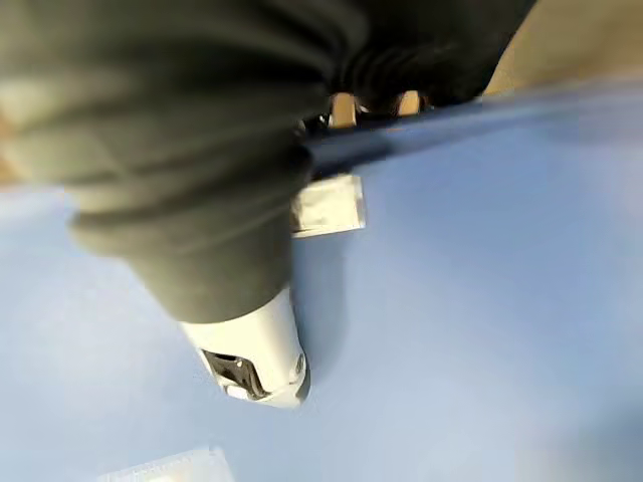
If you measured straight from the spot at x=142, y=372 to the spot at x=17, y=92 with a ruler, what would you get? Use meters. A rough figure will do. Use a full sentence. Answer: From the spot at x=142, y=372 to the spot at x=17, y=92 it is 0.09 m.
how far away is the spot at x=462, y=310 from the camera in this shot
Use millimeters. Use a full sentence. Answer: The depth of the spot at x=462, y=310 is 108 mm.
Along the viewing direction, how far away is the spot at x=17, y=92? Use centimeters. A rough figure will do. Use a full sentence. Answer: The z-distance from the camera to the spot at x=17, y=92 is 4 cm.
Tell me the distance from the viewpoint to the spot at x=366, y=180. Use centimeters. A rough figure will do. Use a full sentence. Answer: Looking through the camera, the spot at x=366, y=180 is about 10 cm away.
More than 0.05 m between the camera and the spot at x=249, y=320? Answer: Yes.
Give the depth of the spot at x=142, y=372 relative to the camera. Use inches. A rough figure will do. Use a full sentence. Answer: Measured from the camera, the spot at x=142, y=372 is 4 in away.
